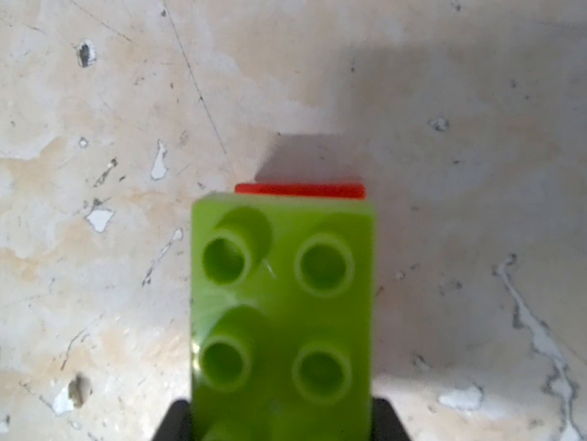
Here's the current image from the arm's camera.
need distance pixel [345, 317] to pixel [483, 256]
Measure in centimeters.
Somewhere around 6.5 cm.
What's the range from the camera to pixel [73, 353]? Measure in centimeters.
14.7 cm.
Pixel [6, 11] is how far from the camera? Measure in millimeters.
136 mm or so.
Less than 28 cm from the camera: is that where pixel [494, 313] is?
Yes.
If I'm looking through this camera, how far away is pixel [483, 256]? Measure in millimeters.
Approximately 129 mm.
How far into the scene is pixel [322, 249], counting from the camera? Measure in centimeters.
Approximately 7.7 cm.
